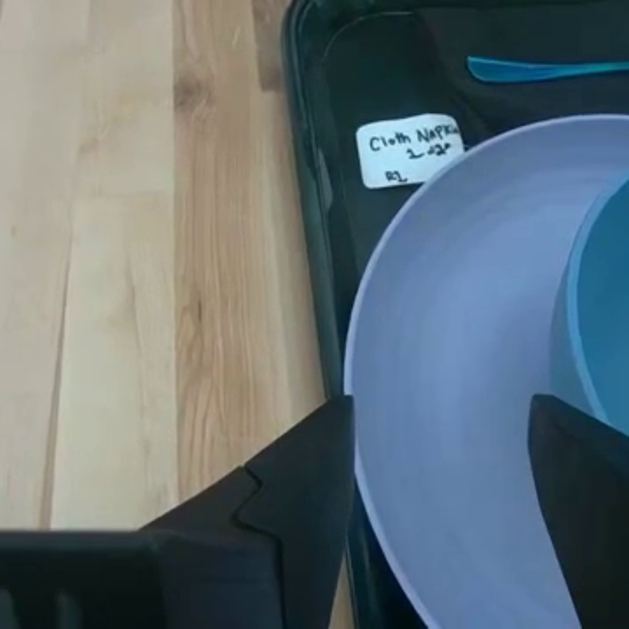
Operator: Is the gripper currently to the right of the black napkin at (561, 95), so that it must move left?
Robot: no
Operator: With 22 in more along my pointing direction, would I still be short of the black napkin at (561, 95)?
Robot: no
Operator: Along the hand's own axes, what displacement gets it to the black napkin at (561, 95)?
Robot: 3.1 in right / 2.4 in up / 8.8 in forward
